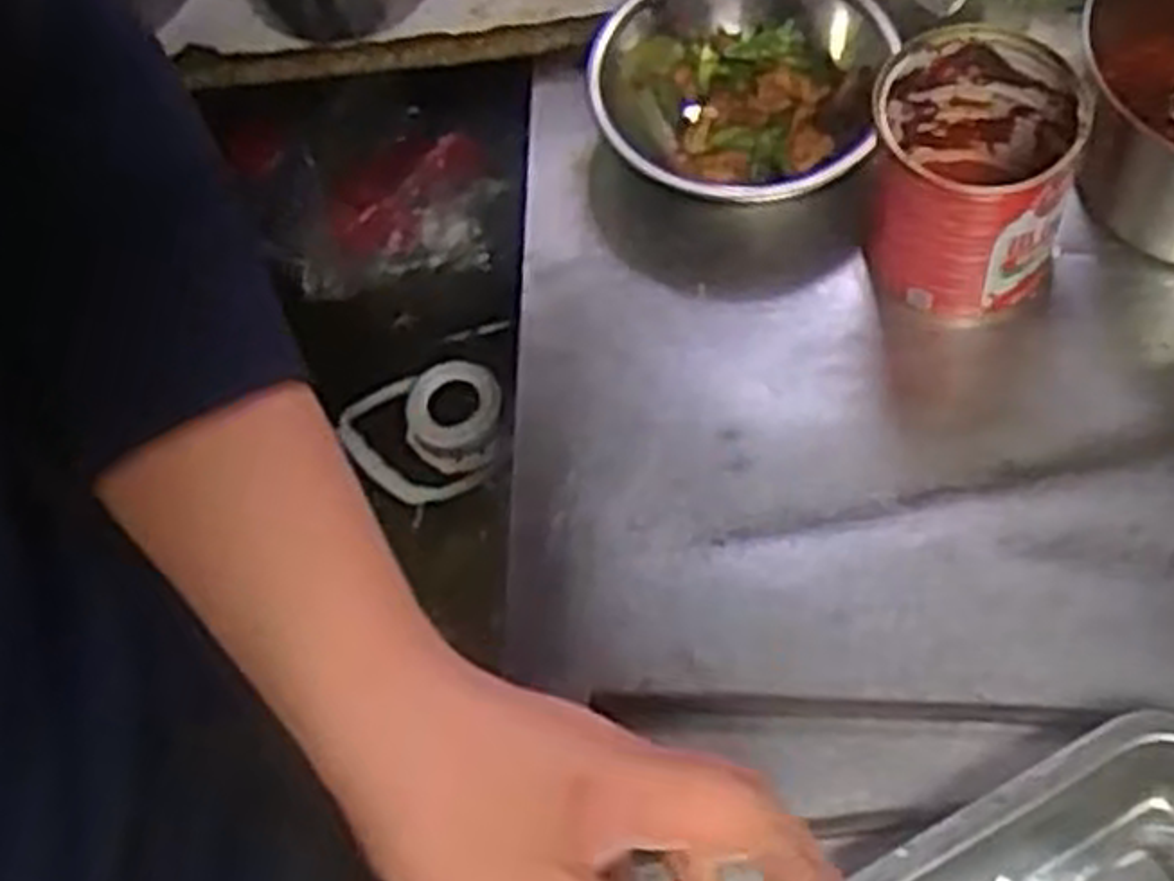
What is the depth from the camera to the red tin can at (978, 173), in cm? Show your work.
Opposite edges: (972, 24), (972, 322)
True size across the line of sight ≈ 15.2 cm
Size in the image = 322 − 24 = 298 px
Focal length ≈ 1360 px
Distance from the camera = focal length × true size / size in the image = 1360 × 15.2 / 298 = 69.4 cm
